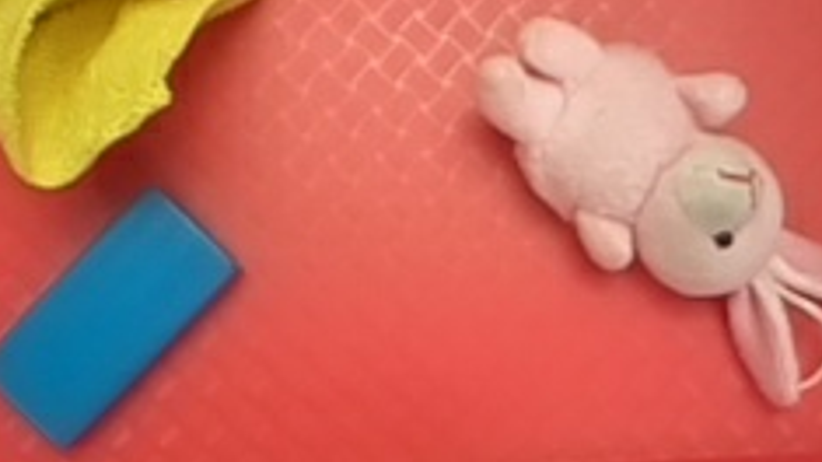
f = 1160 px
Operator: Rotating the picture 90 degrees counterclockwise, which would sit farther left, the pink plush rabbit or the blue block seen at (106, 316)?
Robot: The pink plush rabbit
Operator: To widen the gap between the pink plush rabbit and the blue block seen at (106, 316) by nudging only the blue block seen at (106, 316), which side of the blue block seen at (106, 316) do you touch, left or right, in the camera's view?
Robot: Right
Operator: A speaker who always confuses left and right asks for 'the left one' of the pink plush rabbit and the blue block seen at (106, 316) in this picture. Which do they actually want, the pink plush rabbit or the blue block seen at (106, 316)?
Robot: The pink plush rabbit
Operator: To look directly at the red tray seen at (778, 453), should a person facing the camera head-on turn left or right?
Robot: Left
